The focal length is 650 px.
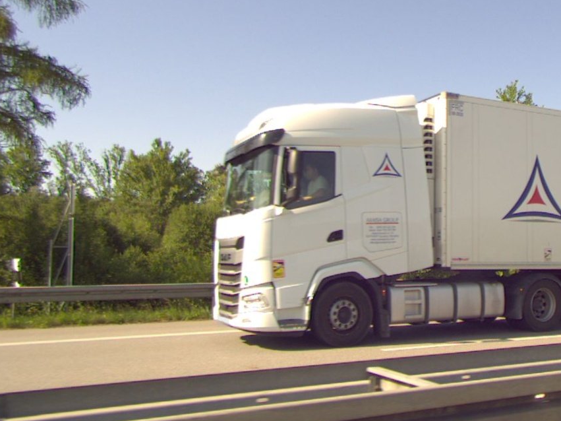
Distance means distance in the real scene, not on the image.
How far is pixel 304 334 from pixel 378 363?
371 cm

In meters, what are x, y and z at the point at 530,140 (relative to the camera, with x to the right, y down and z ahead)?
(4.53, -1.24, 11.24)

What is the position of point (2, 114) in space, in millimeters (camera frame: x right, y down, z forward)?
(-6912, -2346, 18650)

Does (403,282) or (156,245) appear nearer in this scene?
(403,282)

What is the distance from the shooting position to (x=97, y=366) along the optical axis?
947 centimetres

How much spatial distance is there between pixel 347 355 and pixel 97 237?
11.8m

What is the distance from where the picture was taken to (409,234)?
10.4m

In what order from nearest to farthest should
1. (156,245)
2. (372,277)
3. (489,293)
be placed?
(372,277) → (489,293) → (156,245)

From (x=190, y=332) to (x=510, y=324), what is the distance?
6.50 m

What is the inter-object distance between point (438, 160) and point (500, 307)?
2778mm

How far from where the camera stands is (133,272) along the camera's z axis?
59.9 feet

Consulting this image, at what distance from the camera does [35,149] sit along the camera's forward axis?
68.6 ft

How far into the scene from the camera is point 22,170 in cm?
2089

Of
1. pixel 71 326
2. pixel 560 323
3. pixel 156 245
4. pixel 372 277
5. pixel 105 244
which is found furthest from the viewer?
pixel 156 245

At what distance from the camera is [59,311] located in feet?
55.6

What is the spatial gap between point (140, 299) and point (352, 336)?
5.46m

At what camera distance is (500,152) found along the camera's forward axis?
11.0 meters

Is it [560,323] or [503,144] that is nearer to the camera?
[503,144]

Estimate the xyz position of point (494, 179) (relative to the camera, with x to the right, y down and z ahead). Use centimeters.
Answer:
(383, -54, 1116)

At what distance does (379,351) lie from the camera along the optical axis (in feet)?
32.7

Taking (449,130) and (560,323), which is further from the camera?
(560,323)

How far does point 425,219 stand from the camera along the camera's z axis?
1049 centimetres

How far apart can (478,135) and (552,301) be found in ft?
10.8
